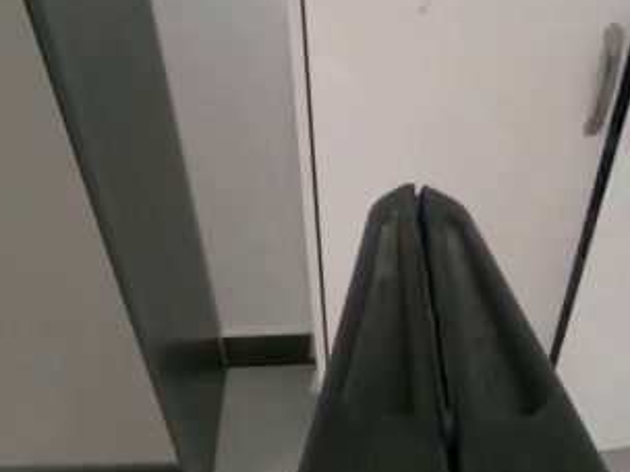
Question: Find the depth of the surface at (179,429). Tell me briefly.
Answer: From where the picture was taken, the surface at (179,429) is about 30.2 inches away.

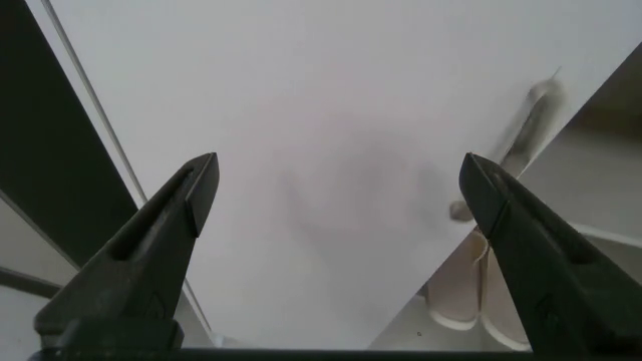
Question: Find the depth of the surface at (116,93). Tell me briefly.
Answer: From where the picture was taken, the surface at (116,93) is about 10.3 inches away.

